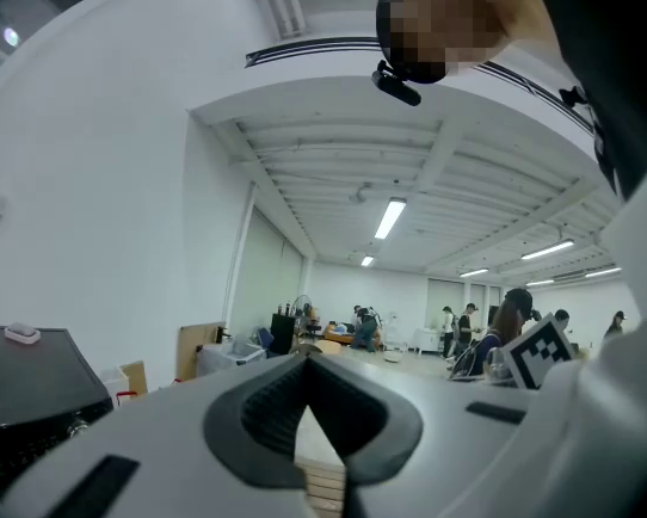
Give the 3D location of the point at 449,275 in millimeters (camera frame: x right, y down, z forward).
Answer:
(4309, 507, 5583)

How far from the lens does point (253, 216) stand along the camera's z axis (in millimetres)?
2400

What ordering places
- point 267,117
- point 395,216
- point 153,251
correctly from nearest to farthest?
point 153,251
point 267,117
point 395,216

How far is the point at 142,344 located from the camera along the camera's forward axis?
2.519ft

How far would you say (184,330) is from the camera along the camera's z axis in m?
1.143

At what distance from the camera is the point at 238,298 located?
7.093 feet

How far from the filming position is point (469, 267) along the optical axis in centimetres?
455.7

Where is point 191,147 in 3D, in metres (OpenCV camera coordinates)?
(-0.980, -0.876, 1.048)

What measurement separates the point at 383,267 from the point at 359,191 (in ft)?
14.563

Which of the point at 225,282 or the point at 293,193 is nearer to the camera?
the point at 225,282

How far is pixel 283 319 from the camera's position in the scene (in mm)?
2673

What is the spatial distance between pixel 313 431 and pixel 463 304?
628.3 centimetres

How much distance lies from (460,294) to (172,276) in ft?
24.433

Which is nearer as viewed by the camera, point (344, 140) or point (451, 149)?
point (451, 149)

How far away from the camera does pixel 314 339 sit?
5.172m

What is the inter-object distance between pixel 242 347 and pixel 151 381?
3.092ft

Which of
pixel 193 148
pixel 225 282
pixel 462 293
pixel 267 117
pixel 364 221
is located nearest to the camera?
pixel 193 148

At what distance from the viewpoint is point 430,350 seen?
4.822 meters

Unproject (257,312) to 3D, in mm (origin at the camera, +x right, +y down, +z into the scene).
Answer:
(-1076, 872, 2744)

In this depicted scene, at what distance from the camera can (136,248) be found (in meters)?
0.755

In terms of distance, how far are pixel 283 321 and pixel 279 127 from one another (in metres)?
2.532

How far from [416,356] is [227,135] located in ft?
20.081

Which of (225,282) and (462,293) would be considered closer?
(225,282)
